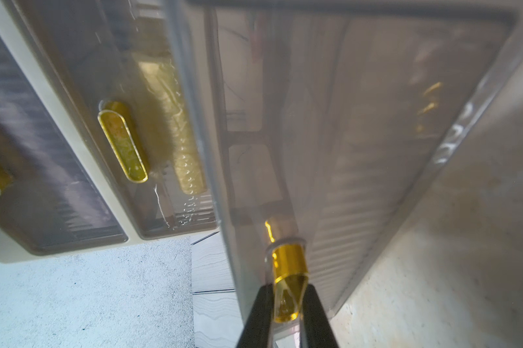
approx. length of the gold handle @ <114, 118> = 5 cm
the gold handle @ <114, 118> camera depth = 13 cm
